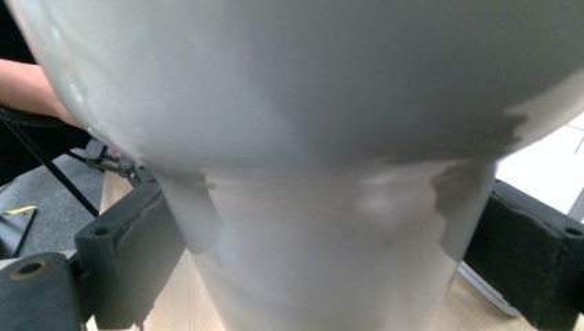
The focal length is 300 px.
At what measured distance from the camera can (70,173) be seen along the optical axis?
5.190 ft

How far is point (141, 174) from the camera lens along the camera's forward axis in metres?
0.230

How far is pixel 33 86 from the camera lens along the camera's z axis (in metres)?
0.267

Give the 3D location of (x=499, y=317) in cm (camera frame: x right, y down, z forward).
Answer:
(10.8, 7.9, 15.4)

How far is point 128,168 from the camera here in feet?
0.742

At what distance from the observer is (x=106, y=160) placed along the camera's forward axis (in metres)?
0.224

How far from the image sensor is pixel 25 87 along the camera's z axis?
26.8 cm

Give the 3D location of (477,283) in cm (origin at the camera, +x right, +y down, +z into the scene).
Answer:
(10.5, 6.7, 16.7)

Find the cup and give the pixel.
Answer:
[331,228]

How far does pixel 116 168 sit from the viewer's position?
227 mm

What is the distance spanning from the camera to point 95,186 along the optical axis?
147.5 centimetres
